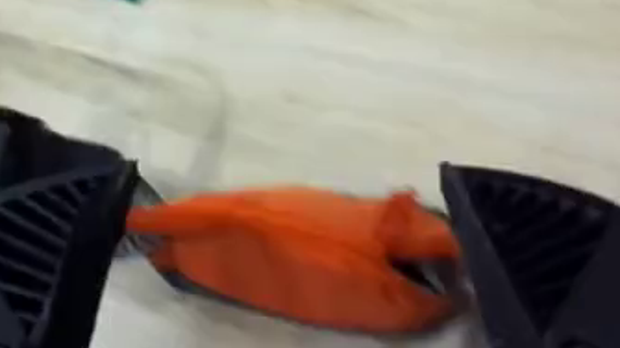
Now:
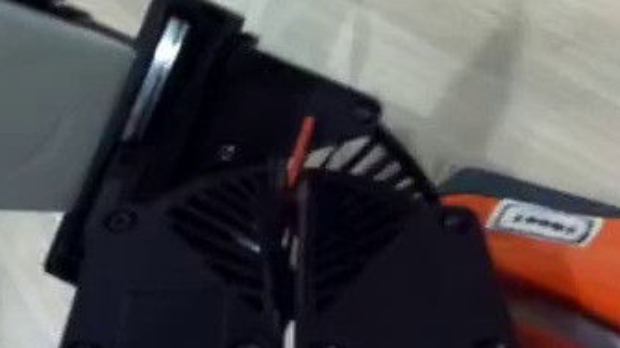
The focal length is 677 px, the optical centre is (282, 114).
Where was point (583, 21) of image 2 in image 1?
[254, 104]
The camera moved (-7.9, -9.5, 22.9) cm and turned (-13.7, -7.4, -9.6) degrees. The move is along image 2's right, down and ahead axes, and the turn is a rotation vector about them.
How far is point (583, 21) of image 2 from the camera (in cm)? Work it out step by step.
Match in image 1: (254, 104)
Lens distortion: small
With the camera's turn undone = (254, 104) rotated by (13.7, 7.4, 9.6) degrees = (358, -59)
Parallax in x = 358 - 583 = -225 px
Pixels from centre = 358 - 282 = 76 px
Depth = (focal length * move right - pixels from centre * move ahead) / parallax = (677 * (-7.9) - 76 * 22.9) / (-225) = (-5348.3 - 1740.4) / (-225) = -7088.7 / (-225) = 31.5 cm
